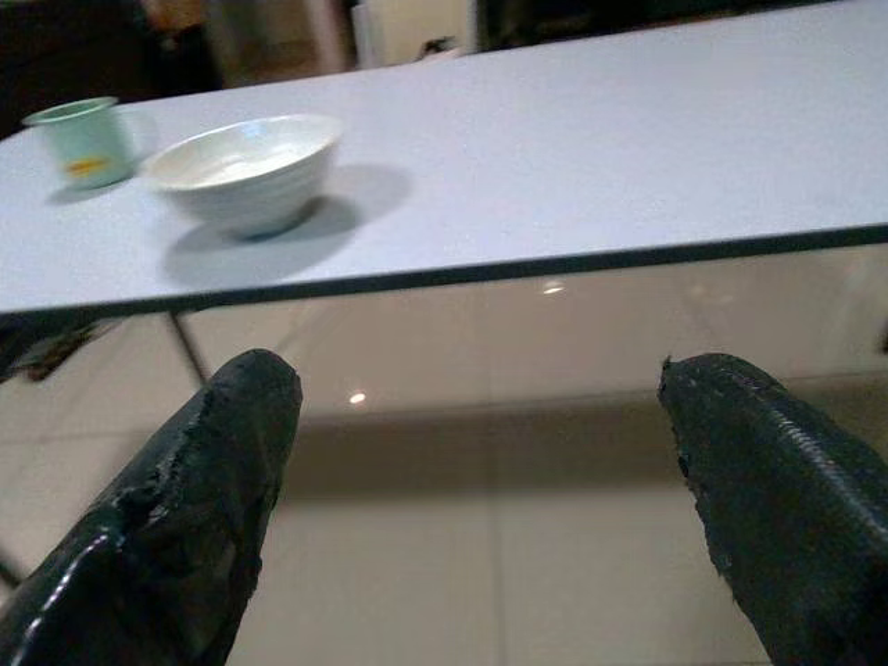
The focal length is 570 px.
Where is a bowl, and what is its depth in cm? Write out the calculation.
Position in the image: (242, 179)
Opposite edges: (163, 196), (331, 163)
Apparent size = √((331 - 163)² + (196 - 163)²) = 171 px
Real size ≈ 12.4 cm
Depth = focal length × real size / apparent size = 570 × 12.4 / 171 = 41.3 cm
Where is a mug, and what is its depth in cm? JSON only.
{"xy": [90, 144], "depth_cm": 58.1}
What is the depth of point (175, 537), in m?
0.06
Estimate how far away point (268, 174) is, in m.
0.40
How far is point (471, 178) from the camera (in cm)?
47.3
